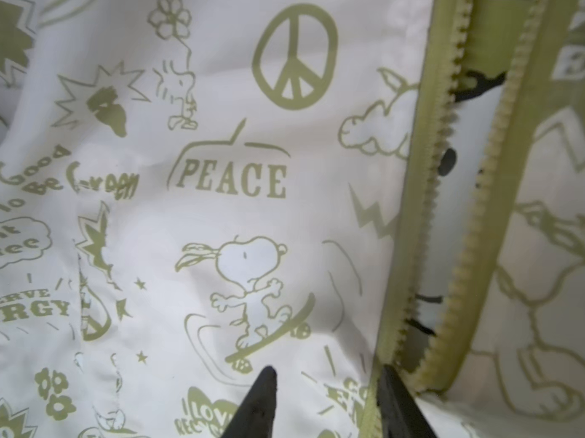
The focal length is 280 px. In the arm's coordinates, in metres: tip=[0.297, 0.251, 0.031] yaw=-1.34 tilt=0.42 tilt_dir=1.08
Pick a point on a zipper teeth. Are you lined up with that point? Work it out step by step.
Zipper teeth: at (460, 328)
Where the gripper would land: (339, 354)
Offset right in the picture ≈ 0.041 m
Offset up in the picture ≈ 0.020 m
Picture right, in the arm's axes = (cos(yaw), sin(yaw)) = (cos(-1.34), sin(-1.34)) = (0.229, -0.973)
Picture up, in the arm's axes = (-sin(yaw), cos(yaw)) = (0.973, 0.229)
Move = offset right × picture right + offset up × picture up = 0.041 × (0.229, -0.973) + 0.020 × (0.973, 0.229) = (0.029, -0.035) m
Target = tip + move = (0.297, 0.251) + (0.029, -0.035) = (0.326, 0.216) m
Distance to move = √(0.029² + (-0.035)²) = 0.045 m
Lined up (within 0.02 m)? 0.045 ≥ 0.02, so no
